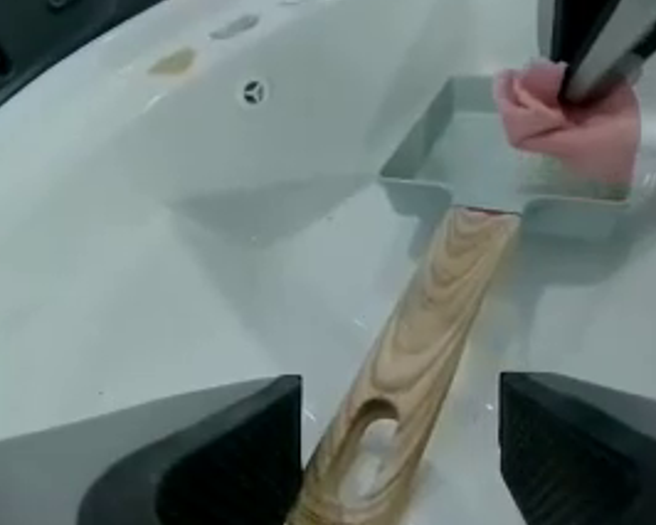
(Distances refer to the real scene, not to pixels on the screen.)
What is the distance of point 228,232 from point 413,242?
140 millimetres

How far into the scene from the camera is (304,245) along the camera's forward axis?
30.5 centimetres

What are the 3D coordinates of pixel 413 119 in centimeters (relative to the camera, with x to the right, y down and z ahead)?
(8.4, -14.6, 35.3)

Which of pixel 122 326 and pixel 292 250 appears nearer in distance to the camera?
pixel 122 326

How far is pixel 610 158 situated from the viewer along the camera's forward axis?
0.161 meters

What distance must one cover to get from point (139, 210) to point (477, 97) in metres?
0.321

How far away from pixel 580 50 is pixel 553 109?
3.8 cm

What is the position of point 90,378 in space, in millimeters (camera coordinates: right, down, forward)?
(-117, 59, 175)

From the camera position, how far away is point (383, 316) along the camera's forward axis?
0.250 m

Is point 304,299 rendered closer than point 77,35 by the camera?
Yes

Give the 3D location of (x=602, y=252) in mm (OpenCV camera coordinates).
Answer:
(190, -1, 217)

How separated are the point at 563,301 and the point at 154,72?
1.066ft

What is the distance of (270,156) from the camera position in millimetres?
288

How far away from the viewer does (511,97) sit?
0.592 feet

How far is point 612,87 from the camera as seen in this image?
0.152 metres

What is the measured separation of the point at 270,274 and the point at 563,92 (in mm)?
236

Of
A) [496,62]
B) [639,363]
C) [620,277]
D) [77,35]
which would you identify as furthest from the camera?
[77,35]

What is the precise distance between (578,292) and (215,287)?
8.57 inches

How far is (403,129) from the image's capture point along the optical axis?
351mm

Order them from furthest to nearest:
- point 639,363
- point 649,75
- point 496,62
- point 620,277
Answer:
point 496,62 → point 649,75 → point 620,277 → point 639,363

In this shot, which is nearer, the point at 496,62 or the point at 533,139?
the point at 533,139

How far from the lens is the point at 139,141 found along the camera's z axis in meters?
0.229

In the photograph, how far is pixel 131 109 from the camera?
0.227 meters
